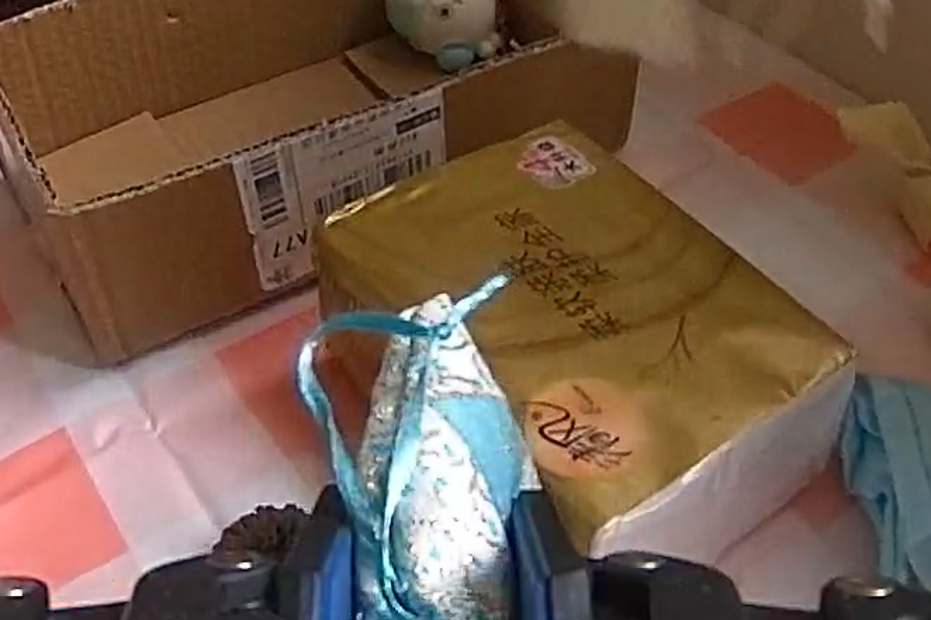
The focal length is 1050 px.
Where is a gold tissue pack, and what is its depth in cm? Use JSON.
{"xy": [592, 332], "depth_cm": 26.7}
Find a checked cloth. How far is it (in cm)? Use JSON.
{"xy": [2, 416], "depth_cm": 32.8}
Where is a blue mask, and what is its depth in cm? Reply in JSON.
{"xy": [913, 485], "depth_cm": 26.3}
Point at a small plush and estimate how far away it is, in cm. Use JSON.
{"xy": [442, 9], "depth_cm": 43.1}
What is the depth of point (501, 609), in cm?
12.5
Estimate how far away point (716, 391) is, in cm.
25.3
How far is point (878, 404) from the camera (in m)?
0.281
